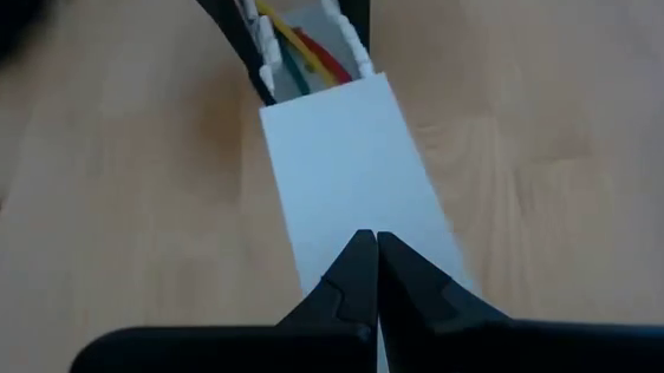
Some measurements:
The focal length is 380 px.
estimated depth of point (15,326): 0.181 m
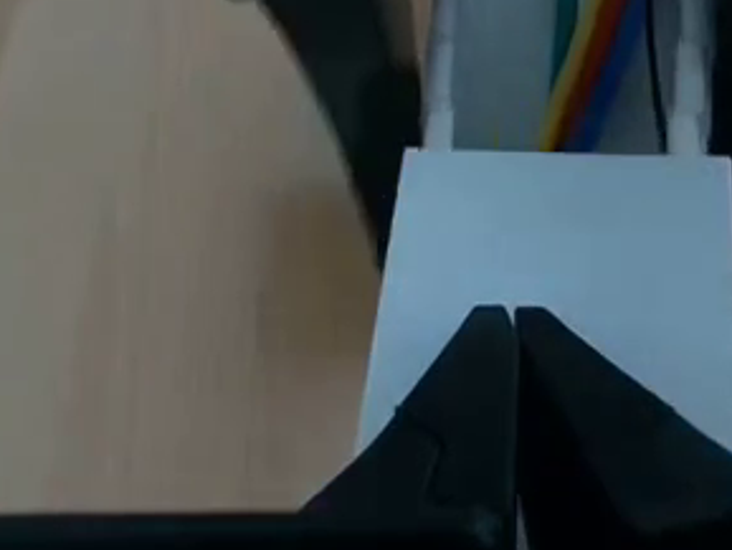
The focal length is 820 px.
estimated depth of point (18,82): 0.217 m
